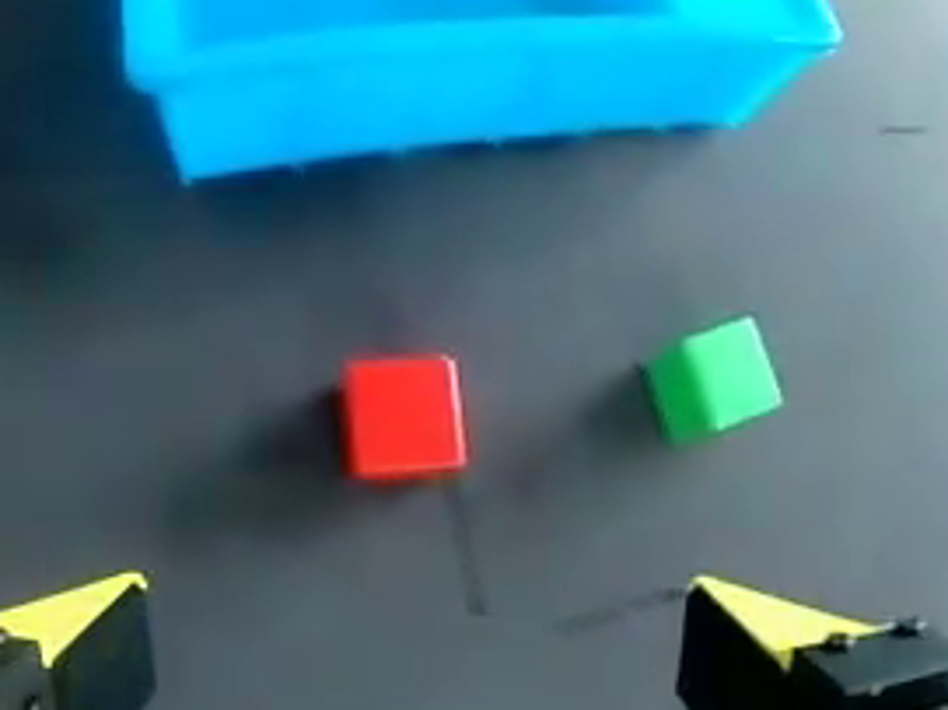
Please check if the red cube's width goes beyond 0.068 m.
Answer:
No
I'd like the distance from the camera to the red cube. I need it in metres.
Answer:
From the lens, the red cube is about 0.195 m away.
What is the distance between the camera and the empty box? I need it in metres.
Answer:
The z-distance from the camera to the empty box is 0.215 m.
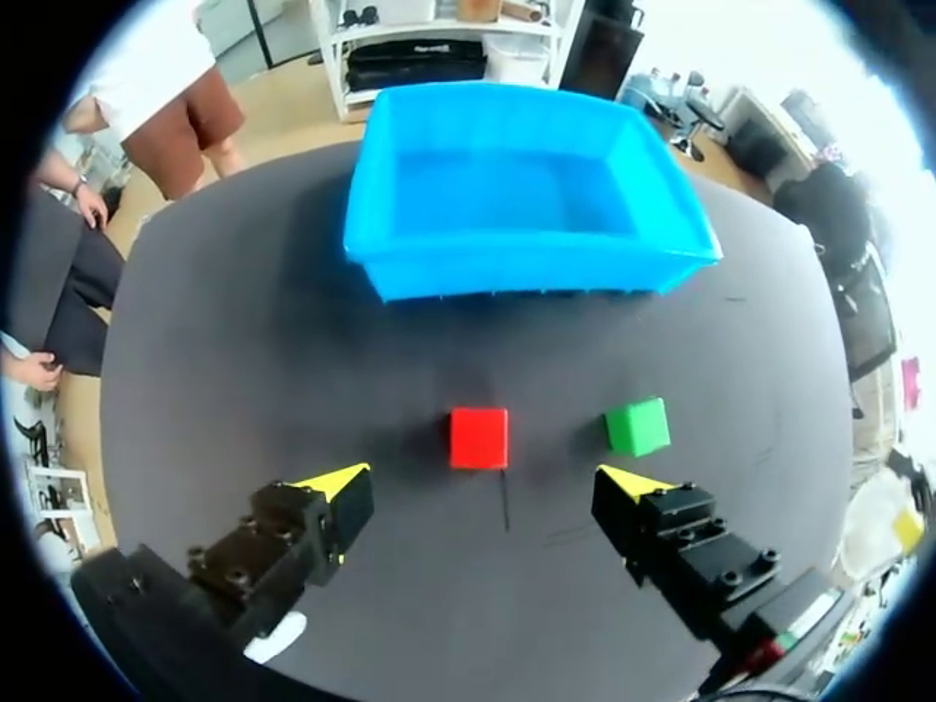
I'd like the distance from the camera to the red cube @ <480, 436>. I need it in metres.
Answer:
From the lens, the red cube @ <480, 436> is about 0.155 m away.
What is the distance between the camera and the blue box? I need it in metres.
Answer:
The z-distance from the camera to the blue box is 0.150 m.
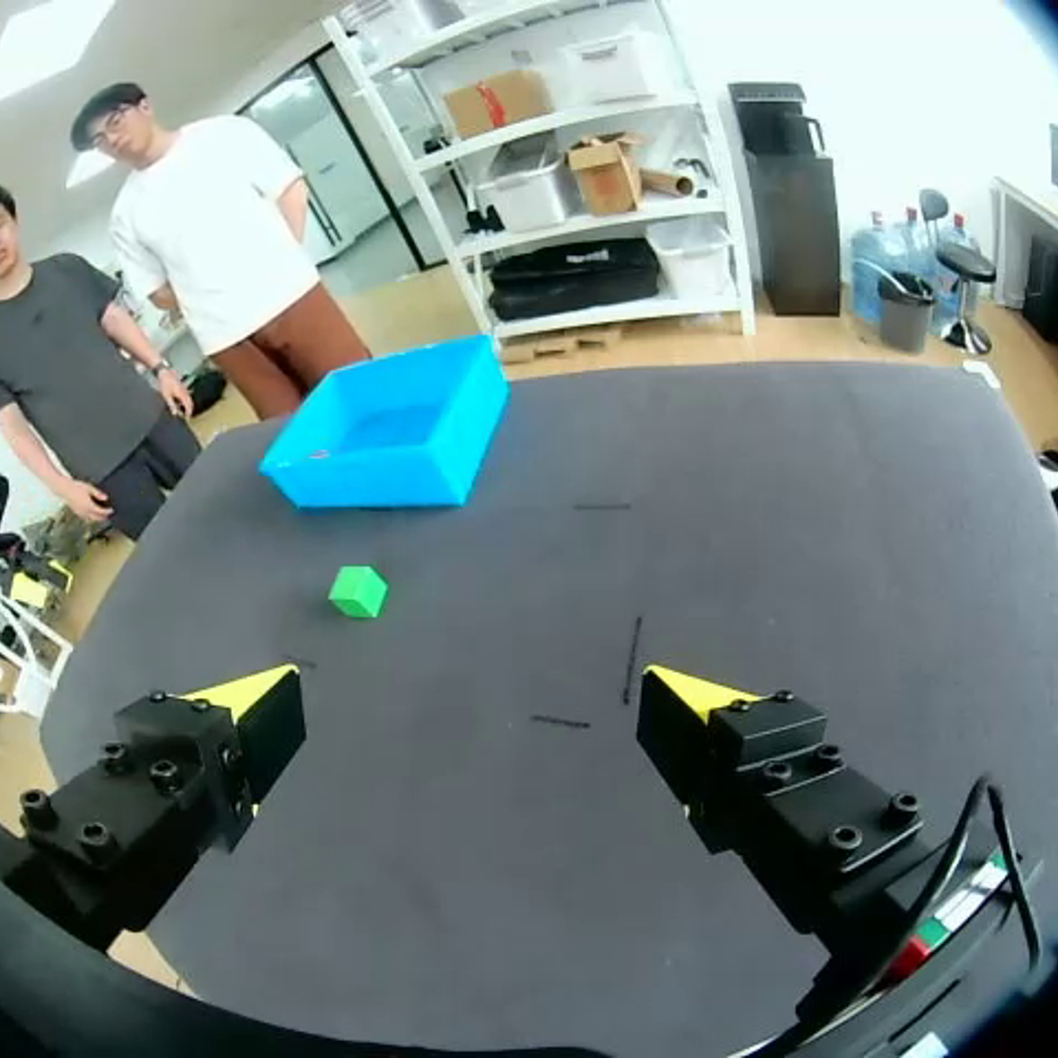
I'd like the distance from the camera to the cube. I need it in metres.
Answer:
From the lens, the cube is about 0.348 m away.
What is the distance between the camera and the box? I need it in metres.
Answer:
The z-distance from the camera to the box is 0.405 m.
